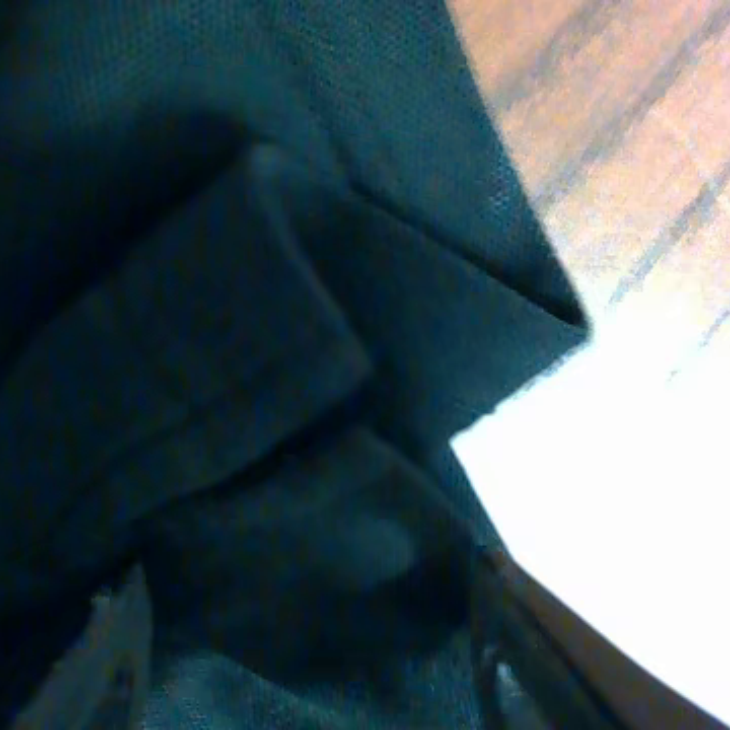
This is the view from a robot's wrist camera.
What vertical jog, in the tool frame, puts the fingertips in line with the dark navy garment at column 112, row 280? up: 45mm
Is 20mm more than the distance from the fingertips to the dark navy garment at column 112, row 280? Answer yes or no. no
